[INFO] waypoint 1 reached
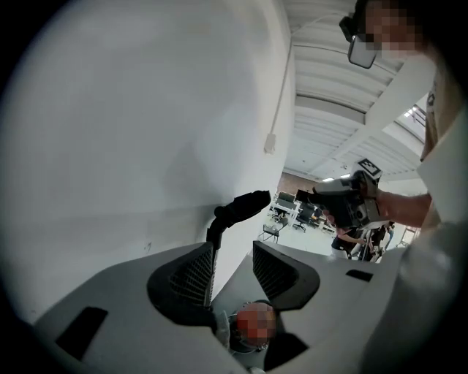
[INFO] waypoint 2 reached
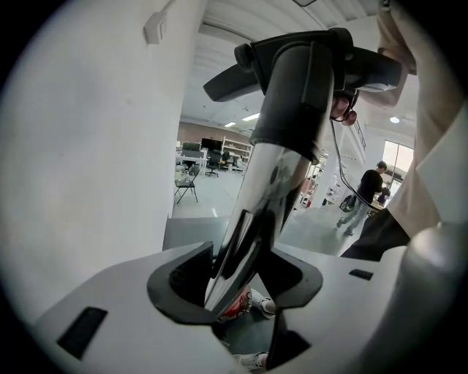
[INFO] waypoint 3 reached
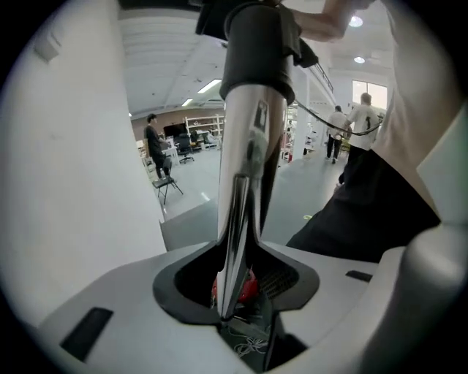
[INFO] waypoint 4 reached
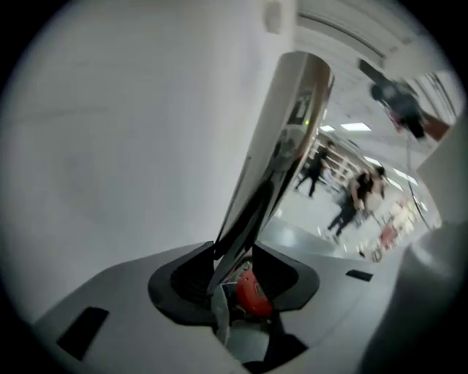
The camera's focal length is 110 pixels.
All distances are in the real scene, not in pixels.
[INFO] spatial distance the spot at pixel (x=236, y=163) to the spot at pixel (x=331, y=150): 566 centimeters
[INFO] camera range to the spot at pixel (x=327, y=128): 375 centimeters
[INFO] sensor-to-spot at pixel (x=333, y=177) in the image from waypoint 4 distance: 407 centimeters
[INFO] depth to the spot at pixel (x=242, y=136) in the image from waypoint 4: 40 centimeters
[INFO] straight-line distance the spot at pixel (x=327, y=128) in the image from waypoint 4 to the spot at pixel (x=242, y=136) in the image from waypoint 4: 587 centimeters
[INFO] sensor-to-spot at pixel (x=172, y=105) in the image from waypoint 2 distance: 88 centimeters
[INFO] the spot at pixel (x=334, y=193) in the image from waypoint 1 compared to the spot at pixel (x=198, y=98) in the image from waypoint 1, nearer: the spot at pixel (x=198, y=98) in the image from waypoint 1
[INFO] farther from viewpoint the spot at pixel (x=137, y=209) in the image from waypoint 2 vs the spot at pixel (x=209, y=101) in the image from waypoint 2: the spot at pixel (x=209, y=101) in the image from waypoint 2
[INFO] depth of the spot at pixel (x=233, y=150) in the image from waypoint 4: 39 centimeters
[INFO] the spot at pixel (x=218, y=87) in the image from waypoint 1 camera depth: 18 centimeters
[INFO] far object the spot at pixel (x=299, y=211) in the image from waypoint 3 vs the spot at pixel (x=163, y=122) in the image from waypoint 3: the spot at pixel (x=163, y=122) in the image from waypoint 3
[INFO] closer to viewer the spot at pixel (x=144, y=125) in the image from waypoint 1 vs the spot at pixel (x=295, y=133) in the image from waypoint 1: the spot at pixel (x=144, y=125) in the image from waypoint 1
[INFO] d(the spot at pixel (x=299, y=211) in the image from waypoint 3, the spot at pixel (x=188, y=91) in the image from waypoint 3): 504 centimeters
